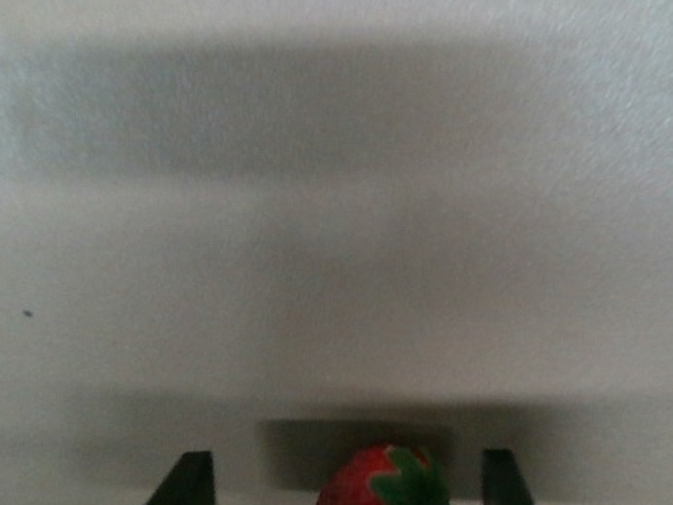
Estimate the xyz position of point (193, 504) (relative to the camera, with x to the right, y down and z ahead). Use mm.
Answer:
(-32, 57, 142)

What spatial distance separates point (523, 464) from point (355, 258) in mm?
71

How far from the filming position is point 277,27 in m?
0.14

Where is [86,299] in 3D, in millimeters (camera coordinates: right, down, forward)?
(-67, 13, 170)

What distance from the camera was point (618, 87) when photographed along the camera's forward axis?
0.13 metres

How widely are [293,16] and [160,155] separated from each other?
4.8 centimetres

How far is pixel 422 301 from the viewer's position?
153mm

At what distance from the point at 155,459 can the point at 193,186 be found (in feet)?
0.26

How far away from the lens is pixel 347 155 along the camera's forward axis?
0.15 metres

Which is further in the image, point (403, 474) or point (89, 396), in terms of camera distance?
point (89, 396)

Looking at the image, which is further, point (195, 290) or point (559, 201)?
point (195, 290)

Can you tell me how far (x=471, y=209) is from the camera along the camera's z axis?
14.6 centimetres

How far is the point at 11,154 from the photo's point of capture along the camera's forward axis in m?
0.16

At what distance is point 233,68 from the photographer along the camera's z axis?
148mm

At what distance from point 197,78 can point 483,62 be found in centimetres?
6.8

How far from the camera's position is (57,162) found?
0.16 m

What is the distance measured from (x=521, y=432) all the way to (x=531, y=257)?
4.8cm

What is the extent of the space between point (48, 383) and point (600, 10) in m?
0.17

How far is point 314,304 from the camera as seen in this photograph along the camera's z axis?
0.521ft

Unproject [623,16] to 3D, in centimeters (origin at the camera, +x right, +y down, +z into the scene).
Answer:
(6.3, -5.2, 12.9)
